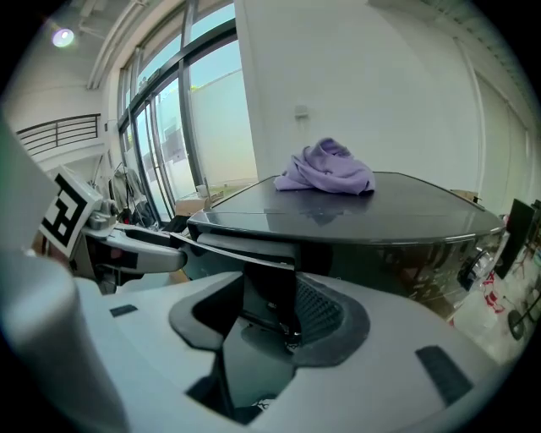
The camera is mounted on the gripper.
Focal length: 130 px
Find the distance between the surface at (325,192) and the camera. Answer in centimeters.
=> 24.4 cm
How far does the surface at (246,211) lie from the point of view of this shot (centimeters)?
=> 15.9 cm
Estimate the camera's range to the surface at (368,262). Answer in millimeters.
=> 98 mm
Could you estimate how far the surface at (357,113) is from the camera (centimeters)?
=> 60.4 cm
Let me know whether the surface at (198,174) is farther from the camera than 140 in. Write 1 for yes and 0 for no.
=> 0
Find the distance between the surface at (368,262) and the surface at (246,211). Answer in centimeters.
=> 14.5 cm
